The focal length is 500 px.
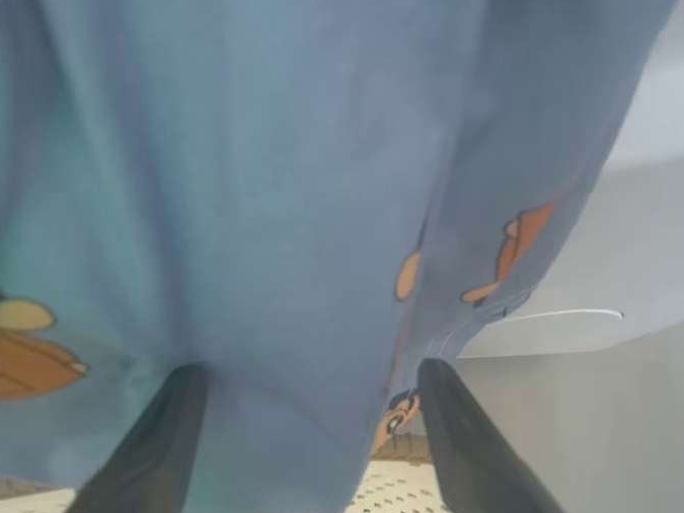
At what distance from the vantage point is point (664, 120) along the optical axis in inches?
5.77

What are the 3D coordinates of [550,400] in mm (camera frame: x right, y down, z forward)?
(170, 118, 394)

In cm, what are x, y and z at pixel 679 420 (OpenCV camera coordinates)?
(29.8, 14.4, 42.2)

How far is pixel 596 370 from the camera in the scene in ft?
1.371

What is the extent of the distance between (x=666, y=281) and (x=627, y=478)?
21.7 cm

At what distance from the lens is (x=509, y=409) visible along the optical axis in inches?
14.93

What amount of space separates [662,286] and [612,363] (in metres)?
0.191

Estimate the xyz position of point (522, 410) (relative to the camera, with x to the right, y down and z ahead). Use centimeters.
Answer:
(14.3, 12.2, 38.3)

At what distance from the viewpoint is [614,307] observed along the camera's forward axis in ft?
0.967

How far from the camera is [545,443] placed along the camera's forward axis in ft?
1.234

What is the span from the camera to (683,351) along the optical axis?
1.494 ft

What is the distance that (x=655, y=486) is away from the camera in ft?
1.270

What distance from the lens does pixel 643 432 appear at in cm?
40.6

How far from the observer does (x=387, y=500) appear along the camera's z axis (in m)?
0.249
